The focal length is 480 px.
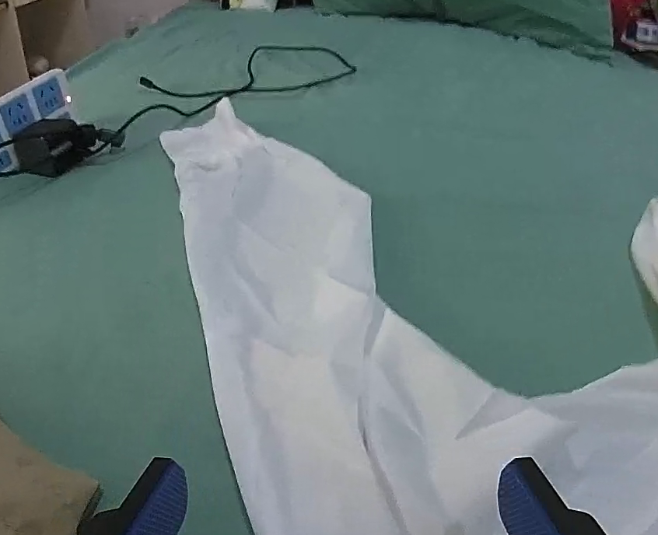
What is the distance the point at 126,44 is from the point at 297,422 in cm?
75.9

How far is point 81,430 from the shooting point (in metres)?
0.179

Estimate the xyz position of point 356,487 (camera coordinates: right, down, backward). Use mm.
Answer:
(9, 71, -145)

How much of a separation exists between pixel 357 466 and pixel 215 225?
0.172m

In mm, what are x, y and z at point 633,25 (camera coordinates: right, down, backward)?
(710, -612, -873)

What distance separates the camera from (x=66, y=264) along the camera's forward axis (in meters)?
0.266

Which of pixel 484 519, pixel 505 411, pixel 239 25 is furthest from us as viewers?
pixel 239 25

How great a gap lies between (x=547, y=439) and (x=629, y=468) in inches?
2.28

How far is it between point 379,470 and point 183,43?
731 millimetres

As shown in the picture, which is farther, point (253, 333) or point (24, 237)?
point (24, 237)

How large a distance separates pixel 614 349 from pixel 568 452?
7.9cm

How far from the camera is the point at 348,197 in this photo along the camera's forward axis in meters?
0.290

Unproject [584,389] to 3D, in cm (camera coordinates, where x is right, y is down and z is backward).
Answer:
(11.8, 5.3, -19.4)

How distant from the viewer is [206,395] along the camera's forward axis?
195mm

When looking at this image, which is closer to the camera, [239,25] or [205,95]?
[205,95]

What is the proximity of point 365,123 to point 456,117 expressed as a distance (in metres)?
0.094

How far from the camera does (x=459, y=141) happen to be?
1.293 feet

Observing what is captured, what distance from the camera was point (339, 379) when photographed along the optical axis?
0.176 m

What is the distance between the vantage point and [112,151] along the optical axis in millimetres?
385

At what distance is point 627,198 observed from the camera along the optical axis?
0.339 metres

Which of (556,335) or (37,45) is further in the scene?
(37,45)

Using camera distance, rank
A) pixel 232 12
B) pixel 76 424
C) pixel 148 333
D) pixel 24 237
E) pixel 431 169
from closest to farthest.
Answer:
pixel 76 424 → pixel 148 333 → pixel 24 237 → pixel 431 169 → pixel 232 12

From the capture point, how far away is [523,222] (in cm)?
30.1
